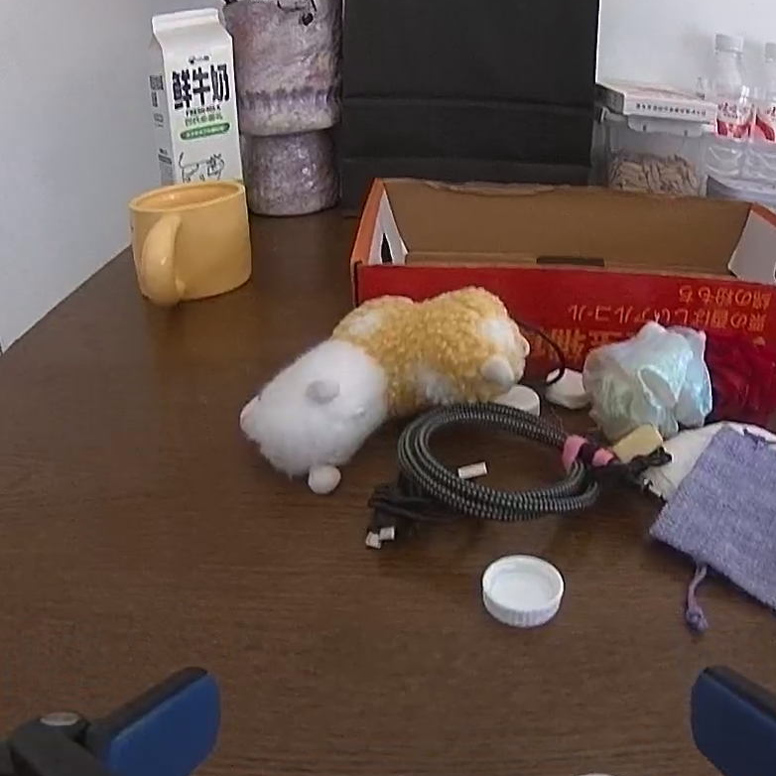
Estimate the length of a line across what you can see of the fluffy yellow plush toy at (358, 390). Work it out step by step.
Actual span ≈ 12.9 cm
Endpoints: (259, 447), (505, 308)
Apparent span = √((505 - 259)² + (447 - 308)²) = 283 px
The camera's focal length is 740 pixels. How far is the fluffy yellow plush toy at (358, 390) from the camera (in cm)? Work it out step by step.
Distance = focal length · actual span / apparent span = 740 · 12.9 / 283 = 33.7 cm
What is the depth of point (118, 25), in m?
0.69
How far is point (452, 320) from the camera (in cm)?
33.1
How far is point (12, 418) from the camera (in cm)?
38.8
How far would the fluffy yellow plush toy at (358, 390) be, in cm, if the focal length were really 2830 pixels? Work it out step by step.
Distance = focal length · actual span / apparent span = 2830 · 12.9 / 283 = 129.0 cm
